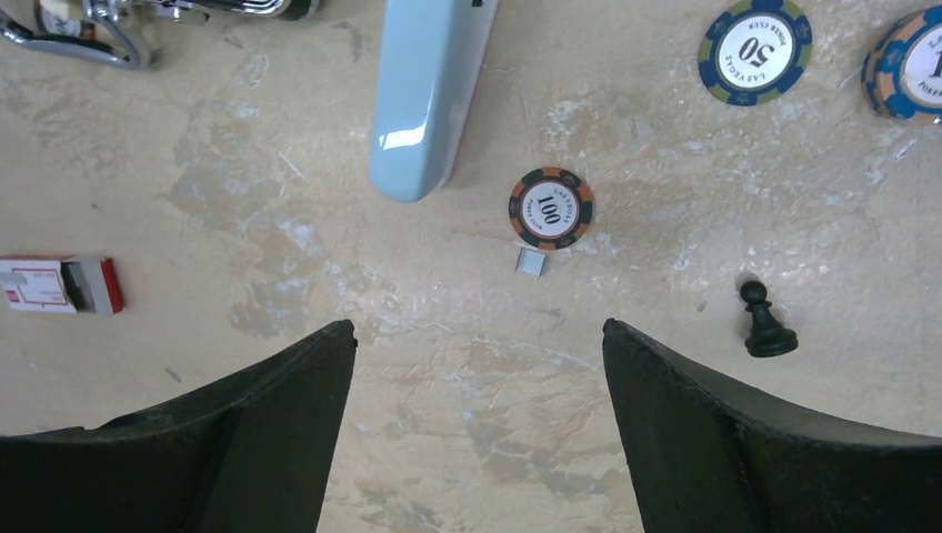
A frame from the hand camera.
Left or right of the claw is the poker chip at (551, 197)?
right
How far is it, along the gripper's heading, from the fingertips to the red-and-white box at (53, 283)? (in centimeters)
about 14.0 centimeters
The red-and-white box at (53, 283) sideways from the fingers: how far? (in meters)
left by 0.294 meters
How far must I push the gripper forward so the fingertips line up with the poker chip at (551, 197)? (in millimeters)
about 100 millimeters
